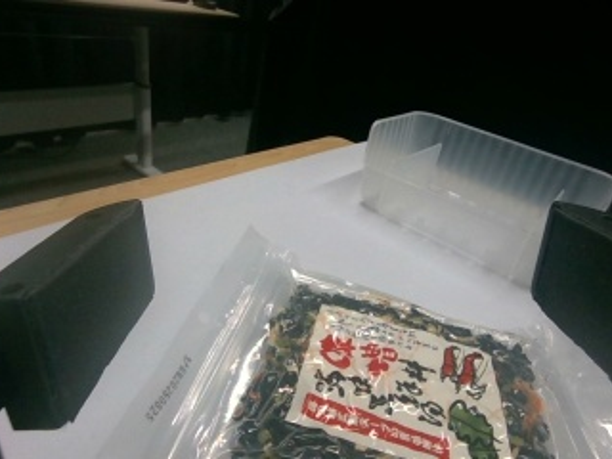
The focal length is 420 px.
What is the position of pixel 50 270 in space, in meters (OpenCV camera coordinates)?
(-0.038, 0.006, 0.063)

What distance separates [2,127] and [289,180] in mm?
1402

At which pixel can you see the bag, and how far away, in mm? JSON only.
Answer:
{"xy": [389, 383], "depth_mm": 239}

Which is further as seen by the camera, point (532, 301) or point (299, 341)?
point (532, 301)

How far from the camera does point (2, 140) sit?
176.5 cm

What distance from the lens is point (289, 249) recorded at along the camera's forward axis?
37.6 centimetres

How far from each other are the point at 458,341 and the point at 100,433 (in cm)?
22.5

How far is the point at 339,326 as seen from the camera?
0.905ft

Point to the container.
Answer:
(473, 197)

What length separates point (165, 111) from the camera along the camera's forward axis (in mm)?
2325

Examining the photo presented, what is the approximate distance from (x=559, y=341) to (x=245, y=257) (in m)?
0.257

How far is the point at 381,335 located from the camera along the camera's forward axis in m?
0.273

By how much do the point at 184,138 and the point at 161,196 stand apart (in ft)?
6.419

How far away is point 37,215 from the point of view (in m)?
0.379

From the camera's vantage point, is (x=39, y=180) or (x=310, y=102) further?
(x=39, y=180)

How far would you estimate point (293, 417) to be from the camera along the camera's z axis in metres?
0.212

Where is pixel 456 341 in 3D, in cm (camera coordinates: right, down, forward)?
(10.5, 7.8, 28.8)

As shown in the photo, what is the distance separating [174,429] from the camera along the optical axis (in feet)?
0.703

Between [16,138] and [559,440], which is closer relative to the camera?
[559,440]
